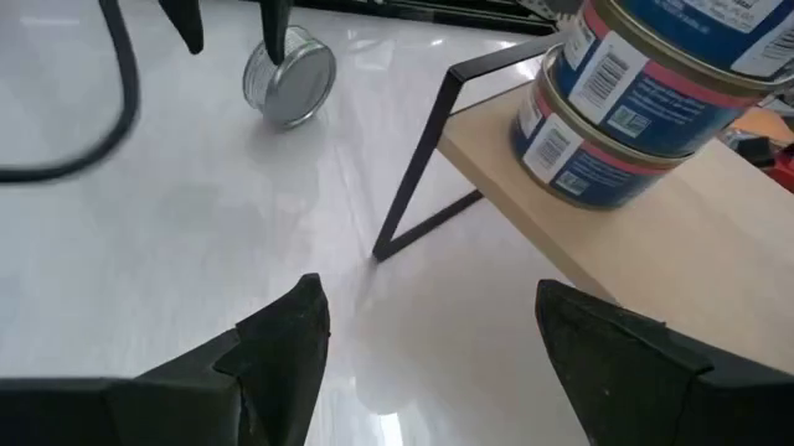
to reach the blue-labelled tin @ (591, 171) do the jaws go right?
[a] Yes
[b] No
[a]
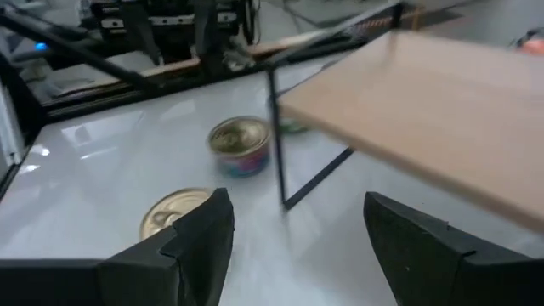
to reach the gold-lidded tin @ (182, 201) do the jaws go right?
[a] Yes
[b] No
[b]
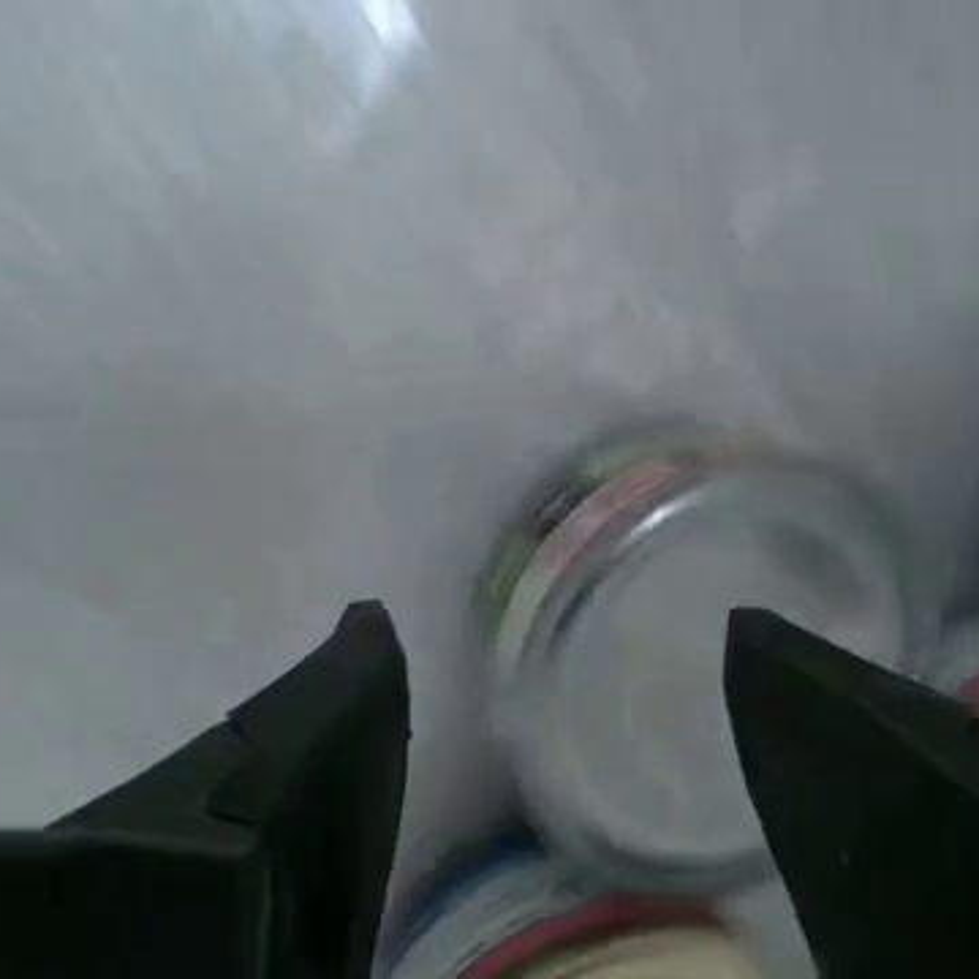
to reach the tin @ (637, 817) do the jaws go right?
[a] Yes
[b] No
[a]
